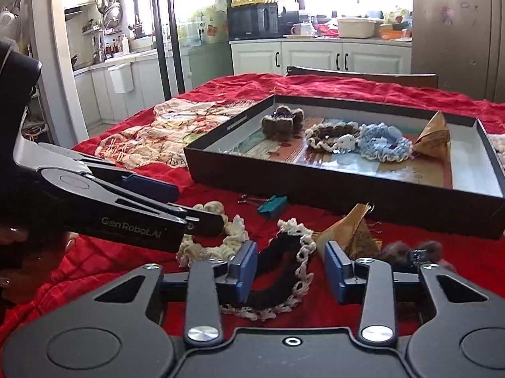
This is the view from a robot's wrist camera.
**Question:** Suppose the fuzzy brown hair clip @ (285, 121) gets packed so it sits right over the golden-brown paper packet @ (433, 141). In the photo, does the fuzzy brown hair clip @ (285, 121) move left or right?
(A) left
(B) right
**Answer:** B

**Question:** Would pushing the golden-brown paper packet @ (433, 141) toward the fuzzy brown hair clip @ (285, 121) send it rightward in this image?
(A) yes
(B) no
**Answer:** B

**Question:** Would taping a card over the left half of the image leave the red cloth @ (484, 263) mostly uncovered?
(A) yes
(B) no
**Answer:** A

**Question:** Facing the same way as the lens, would the red cloth @ (484, 263) be off to your right or left?
(A) right
(B) left
**Answer:** A

